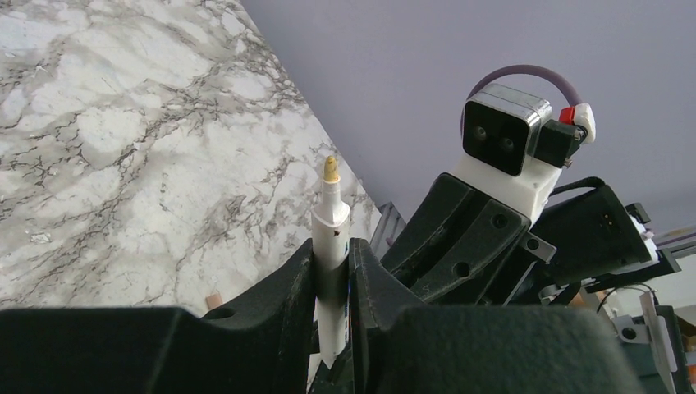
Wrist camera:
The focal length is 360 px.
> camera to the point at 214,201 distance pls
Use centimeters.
39.1 cm
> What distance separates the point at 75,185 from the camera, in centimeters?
28.2 cm
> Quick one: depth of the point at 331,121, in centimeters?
72.1 cm
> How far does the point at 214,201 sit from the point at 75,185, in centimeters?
13.0 cm
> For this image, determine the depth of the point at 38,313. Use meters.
0.034 m
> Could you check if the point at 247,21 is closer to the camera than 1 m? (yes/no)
Yes
